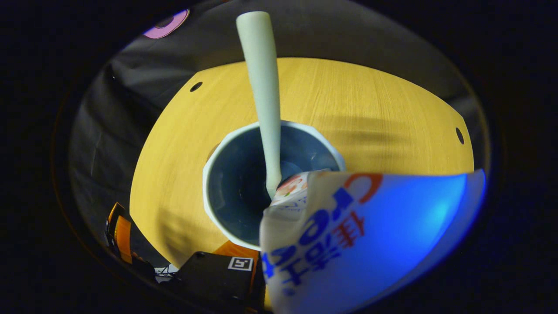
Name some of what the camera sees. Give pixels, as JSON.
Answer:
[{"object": "cup", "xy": [244, 174]}, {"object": "toothbrush", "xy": [266, 100]}, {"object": "toothpaste", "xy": [370, 226]}]

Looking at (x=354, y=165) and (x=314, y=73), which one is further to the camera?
(x=314, y=73)

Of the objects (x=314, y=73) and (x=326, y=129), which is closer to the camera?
(x=326, y=129)

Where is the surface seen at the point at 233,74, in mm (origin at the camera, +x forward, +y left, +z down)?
(329, 140, -295)

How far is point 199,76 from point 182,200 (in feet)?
1.71

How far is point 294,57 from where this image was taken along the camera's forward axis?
0.31 meters

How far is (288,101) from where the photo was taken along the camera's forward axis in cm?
26.4

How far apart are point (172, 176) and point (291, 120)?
1.050 ft

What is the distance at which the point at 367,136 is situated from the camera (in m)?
0.21

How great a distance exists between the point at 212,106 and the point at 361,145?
357mm

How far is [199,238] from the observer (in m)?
0.21

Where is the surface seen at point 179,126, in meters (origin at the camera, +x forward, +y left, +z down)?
(0.330, 0.301, -0.117)

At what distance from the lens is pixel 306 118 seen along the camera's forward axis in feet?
0.80

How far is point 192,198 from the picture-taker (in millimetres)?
243

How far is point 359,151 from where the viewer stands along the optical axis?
0.20 meters

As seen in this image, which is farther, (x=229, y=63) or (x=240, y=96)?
(x=229, y=63)

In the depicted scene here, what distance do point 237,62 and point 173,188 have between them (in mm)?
495

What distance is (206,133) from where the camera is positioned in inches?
11.27
